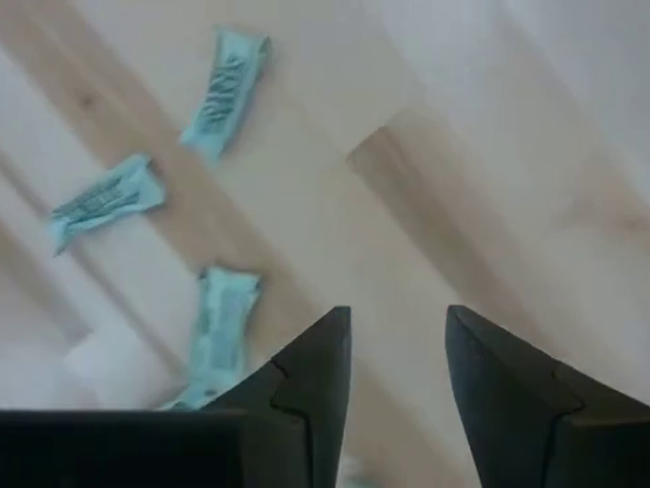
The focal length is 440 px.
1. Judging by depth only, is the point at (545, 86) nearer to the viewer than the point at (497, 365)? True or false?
false
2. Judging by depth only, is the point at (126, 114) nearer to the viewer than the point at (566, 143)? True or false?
false
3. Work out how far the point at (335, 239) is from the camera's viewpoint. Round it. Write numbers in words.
twenty centimetres
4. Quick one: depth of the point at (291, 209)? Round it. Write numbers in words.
twenty centimetres
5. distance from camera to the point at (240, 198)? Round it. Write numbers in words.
twenty centimetres
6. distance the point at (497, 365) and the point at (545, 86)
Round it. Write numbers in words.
fourteen centimetres
